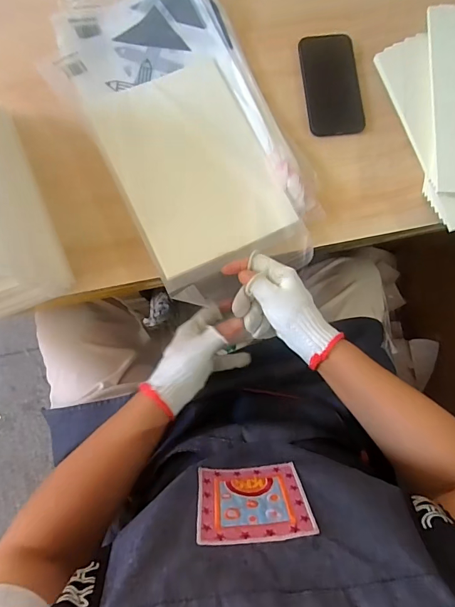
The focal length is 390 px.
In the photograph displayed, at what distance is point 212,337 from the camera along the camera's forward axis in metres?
0.443

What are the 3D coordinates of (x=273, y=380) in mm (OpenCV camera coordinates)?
(63, 105, 529)

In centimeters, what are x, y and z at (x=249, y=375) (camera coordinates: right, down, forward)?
(3.1, 9.9, 53.5)

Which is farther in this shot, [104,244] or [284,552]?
[104,244]

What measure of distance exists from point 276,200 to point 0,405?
1.205m

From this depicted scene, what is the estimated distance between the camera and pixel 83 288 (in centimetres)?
48.8

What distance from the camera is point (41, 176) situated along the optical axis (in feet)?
1.633

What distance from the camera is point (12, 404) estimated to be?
49.80 inches

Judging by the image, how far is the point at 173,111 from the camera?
515 millimetres

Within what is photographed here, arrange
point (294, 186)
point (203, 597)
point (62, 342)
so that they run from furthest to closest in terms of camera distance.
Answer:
point (62, 342)
point (294, 186)
point (203, 597)

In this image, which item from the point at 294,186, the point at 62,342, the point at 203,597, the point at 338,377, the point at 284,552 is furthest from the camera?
the point at 62,342

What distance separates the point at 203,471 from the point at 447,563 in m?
0.178

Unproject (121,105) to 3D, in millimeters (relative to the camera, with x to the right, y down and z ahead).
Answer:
(-138, -259, 506)

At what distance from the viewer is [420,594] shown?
206mm

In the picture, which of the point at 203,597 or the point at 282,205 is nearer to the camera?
the point at 203,597

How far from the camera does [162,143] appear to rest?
1.670ft

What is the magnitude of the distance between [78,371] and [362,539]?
427 mm

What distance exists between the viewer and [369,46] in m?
0.528

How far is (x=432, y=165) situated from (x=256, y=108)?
0.771ft

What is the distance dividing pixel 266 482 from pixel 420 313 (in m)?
0.998

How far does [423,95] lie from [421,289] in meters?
0.747

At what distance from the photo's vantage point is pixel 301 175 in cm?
49.7

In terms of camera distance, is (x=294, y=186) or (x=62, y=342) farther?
(x=62, y=342)
